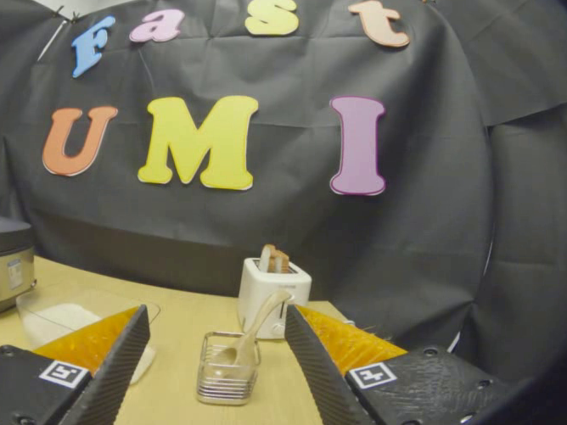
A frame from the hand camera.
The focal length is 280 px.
> I'd like the distance from the camera to the white toaster at [254, 291]. Answer in cm. Just the number.
53
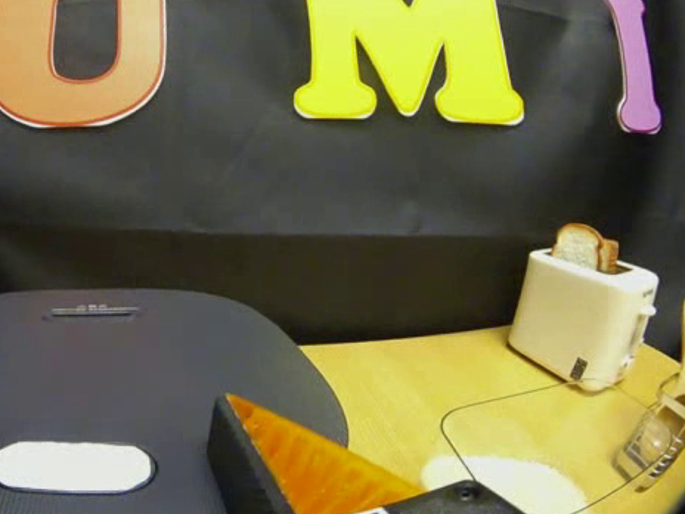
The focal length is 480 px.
> I'd like the distance from the camera to the dark rice cooker at [83, 393]. Answer in cm. Just the number.
14
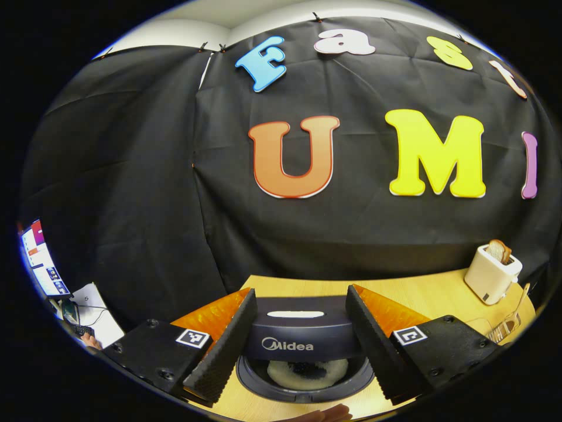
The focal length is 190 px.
> I'd like the distance from the camera to the lid at [305, 334]. Answer in cm. Just the number.
10
